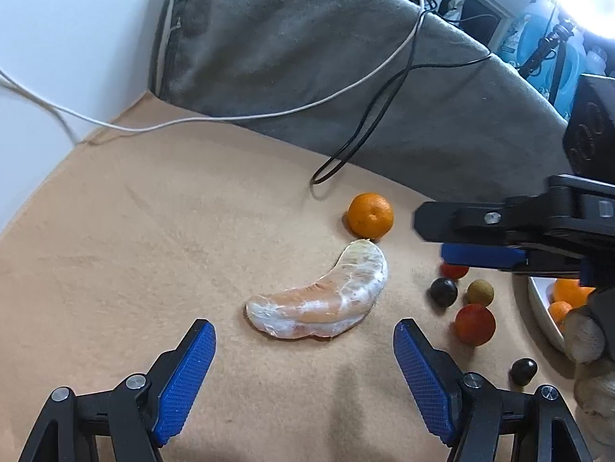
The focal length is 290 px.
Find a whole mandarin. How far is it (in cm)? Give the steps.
Position in the image: (370, 215)
Opposite edges: (349, 205), (390, 229)
Span in the image = √((390 − 349)² + (229 − 205)²) = 48 px
Actual span ≈ 3.7 cm
Distance = focal length × actual span ÷ span in the image = 290 × 3.7 ÷ 48 = 22.4 cm
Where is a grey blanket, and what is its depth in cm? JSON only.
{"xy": [311, 52], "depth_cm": 22.4}
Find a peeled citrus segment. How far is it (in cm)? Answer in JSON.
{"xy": [325, 298], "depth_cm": 14.6}
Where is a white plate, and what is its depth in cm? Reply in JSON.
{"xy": [542, 310], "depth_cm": 20.8}
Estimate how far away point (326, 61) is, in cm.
22.9
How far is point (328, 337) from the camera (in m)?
0.155
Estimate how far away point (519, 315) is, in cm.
23.4
